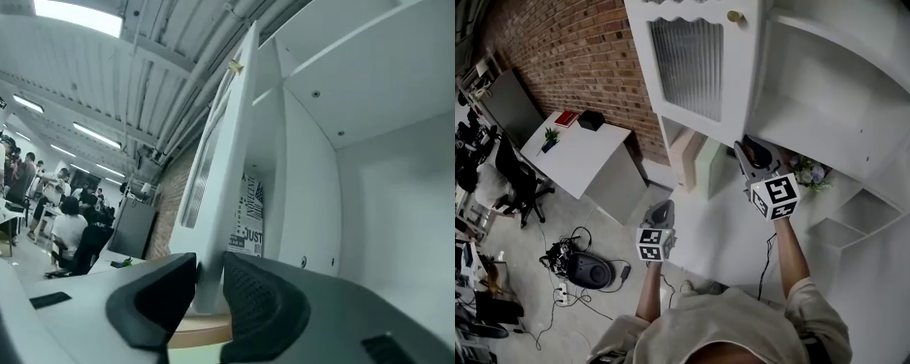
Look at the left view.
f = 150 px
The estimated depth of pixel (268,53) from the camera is 27.3 cm.
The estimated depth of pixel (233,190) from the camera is 11.9 cm.
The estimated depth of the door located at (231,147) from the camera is 12.4 cm.
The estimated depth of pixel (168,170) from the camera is 291.6 cm.
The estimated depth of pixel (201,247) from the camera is 10.9 cm.
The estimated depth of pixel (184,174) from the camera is 172.5 cm.
